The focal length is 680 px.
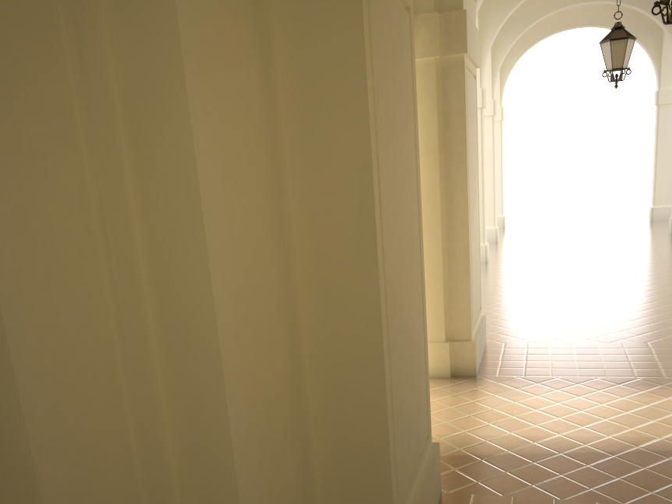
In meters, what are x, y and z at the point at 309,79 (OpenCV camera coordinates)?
(-0.13, -0.84, 3.54)

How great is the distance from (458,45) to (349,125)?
456cm

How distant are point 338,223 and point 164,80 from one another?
4.05 feet

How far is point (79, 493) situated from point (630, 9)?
2369 cm

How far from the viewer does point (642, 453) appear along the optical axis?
5.59m

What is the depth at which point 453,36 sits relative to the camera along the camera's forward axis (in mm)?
7631

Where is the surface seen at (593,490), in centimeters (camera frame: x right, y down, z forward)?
(197, 180, 501)

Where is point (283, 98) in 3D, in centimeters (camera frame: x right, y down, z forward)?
(-27, -76, 359)

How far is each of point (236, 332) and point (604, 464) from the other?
3.90 meters

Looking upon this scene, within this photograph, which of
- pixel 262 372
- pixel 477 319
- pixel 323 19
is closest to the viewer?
pixel 262 372

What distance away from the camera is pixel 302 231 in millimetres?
3654

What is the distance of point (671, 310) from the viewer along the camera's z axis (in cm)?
1048

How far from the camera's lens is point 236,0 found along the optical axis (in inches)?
123

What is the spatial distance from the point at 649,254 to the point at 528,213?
527 inches

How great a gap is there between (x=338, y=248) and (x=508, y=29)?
700 inches

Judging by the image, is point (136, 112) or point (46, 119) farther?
point (136, 112)

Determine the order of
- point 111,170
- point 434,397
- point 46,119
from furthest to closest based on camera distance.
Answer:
point 434,397, point 111,170, point 46,119

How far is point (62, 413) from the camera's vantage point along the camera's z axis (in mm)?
2317

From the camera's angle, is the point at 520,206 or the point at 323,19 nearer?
the point at 323,19

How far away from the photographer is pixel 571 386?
741cm

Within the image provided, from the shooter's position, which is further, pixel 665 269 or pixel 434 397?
pixel 665 269

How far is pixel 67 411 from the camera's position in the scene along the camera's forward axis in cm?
234

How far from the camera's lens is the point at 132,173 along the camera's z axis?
9.07ft
